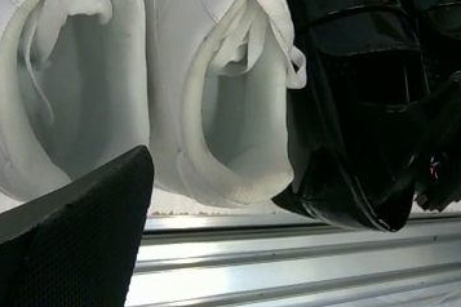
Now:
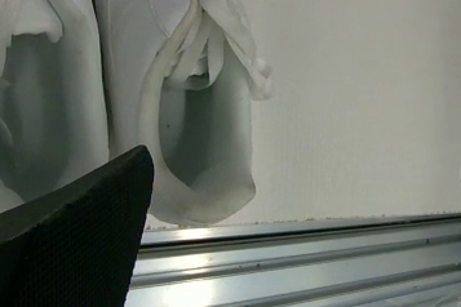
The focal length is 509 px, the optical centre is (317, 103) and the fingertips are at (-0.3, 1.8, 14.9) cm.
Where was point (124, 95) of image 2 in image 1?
[167, 78]
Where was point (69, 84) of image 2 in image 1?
[114, 65]
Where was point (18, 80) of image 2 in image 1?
[59, 60]
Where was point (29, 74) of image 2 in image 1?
[69, 53]
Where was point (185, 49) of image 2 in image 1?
[228, 35]
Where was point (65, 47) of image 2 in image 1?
[112, 28]
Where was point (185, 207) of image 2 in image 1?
[229, 188]
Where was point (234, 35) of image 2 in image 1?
[278, 23]
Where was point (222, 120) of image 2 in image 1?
[258, 106]
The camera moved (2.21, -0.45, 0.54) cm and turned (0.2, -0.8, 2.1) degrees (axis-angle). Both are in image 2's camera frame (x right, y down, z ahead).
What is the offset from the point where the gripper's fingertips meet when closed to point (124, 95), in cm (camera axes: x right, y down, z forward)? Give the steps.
In image 1: (167, 78)
Lens distortion: small
Corrected for the turn = (167, 78) rotated by (-0.2, 0.8, -2.1) degrees = (174, 85)
Disparity in x = 174 − 124 = 50 px
Pixels from centre = 174 − 317 = -143 px
Depth = (focal length × move right − pixels from centre × move ahead) / disparity = (509 × 2.21 − (-143) × 0.54) / 50 = (1124.89 − (-77.22)) / 50 = 1202.11 / 50 = 24.0 cm
Right of the camera = (x − centre x) × depth / focal length = (124 − 317) × 24.0 / 509 = -9.1 cm
Down from the camera = (y − centre y) × depth / focal length = (95 − 103) × 24.0 / 509 = -0.4 cm
Offset = (right, down, depth) − fingertips = (-9.1, -0.4, 24.0) − (-0.3, 1.8, 14.9) = (-8.8, -2.2, 9.1) cm
Between the fingers? no
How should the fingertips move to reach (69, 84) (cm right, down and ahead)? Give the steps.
In image 1: (114, 65)
Lens distortion: small
Corrected for the turn = (114, 65) rotated by (-0.2, 0.8, -2.1) degrees = (121, 74)
Disparity in x = 121 − 69 = 52 px
Pixels from centre = 121 − 317 = -196 px
Depth = (focal length × move right − pixels from centre × move ahead) / disparity = (509 × 2.21 − (-196) × 0.54) / 52 = (1124.89 − (-105.84)) / 52 = 1230.73 / 52 = 23.7 cm
Right of the camera ≈ -11.7 cm
Down from the camera ≈ -0.9 cm
Offset = (right, down, depth) − fingertips = (-11.7, -0.9, 23.7) − (-0.3, 1.8, 14.9) = (-11.4, -2.7, 8.8) cm
Between the fingers? no
